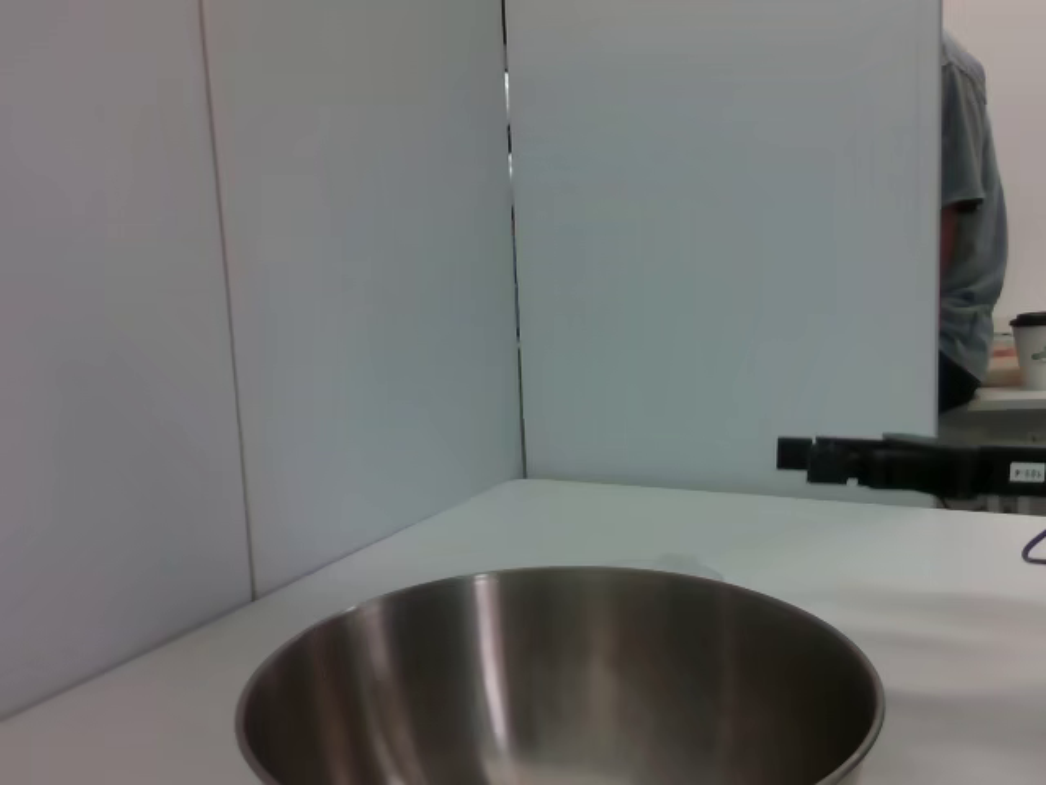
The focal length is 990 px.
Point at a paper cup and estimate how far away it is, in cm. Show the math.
Pixel: (1030, 347)
Endpoints: (1028, 313), (1028, 388)
Size in the image = 388 − 313 = 75 px
Actual size ≈ 12.3 cm
Distance = focal length × actual size / size in the image = 990 × 12.3 / 75 = 162.4 cm
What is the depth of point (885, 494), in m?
0.887
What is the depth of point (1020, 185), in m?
1.968
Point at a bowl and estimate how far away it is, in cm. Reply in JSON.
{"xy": [556, 681], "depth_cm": 44.3}
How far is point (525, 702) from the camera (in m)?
0.441
